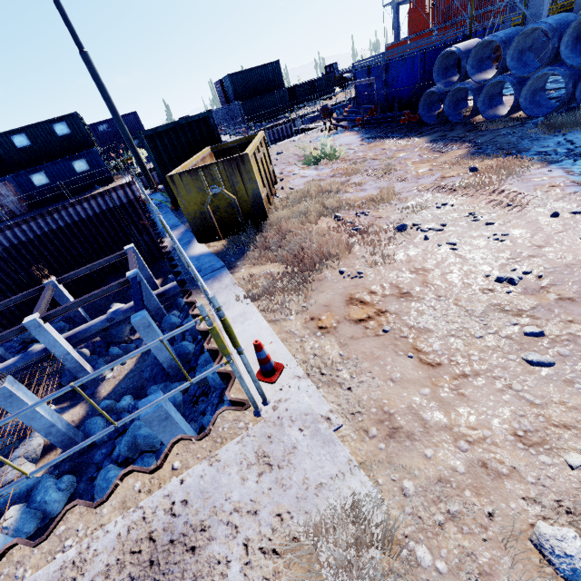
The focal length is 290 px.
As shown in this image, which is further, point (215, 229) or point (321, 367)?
point (215, 229)

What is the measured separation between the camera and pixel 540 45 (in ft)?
36.8

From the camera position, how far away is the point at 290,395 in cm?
298

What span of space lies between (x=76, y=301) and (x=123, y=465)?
856 centimetres

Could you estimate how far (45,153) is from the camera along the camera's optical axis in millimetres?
22594

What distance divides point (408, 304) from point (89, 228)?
25.0m

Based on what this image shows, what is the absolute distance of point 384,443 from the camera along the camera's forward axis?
7.82ft

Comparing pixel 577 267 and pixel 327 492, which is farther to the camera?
pixel 577 267

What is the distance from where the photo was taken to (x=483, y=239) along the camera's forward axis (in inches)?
171

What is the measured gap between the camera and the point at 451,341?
3.02 meters

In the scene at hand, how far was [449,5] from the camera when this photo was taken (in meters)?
31.6

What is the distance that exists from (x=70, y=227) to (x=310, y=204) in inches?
863

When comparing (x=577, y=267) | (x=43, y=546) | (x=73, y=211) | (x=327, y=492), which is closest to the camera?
(x=327, y=492)

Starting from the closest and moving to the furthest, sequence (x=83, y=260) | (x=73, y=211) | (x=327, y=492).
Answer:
1. (x=327, y=492)
2. (x=73, y=211)
3. (x=83, y=260)

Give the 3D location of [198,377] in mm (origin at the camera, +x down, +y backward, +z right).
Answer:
(722, -2418, -767)

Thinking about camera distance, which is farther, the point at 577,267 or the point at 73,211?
the point at 73,211

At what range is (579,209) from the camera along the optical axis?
14.1 feet

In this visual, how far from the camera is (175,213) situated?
10.4m

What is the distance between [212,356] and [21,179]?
2615 centimetres

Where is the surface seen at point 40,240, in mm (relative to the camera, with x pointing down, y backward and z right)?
(-3588, -20688, -17811)

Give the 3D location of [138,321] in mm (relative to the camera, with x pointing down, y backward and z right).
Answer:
(1232, -11430, -5983)

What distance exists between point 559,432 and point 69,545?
3.96m

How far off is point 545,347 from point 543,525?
1.63 meters
